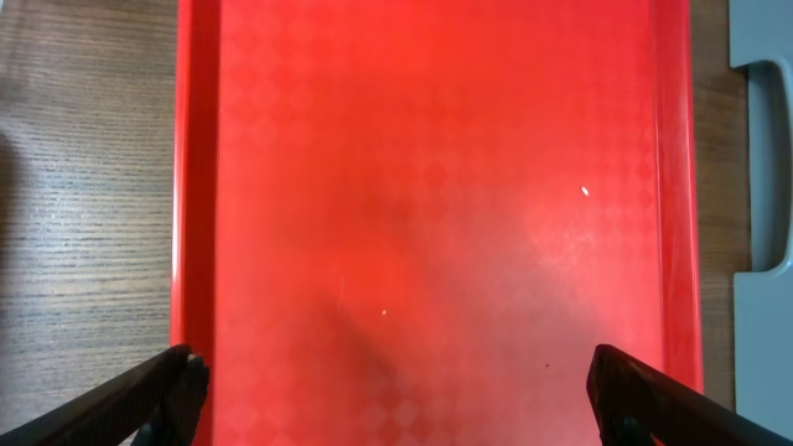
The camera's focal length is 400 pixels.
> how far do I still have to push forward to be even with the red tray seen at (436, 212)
Around 12.5 centimetres to go.
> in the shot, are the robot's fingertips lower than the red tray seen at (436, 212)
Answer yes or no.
Yes.
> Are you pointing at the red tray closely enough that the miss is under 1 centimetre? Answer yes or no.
No.
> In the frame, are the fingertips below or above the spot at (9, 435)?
The fingertips appear above the spot at (9, 435) in the frame.
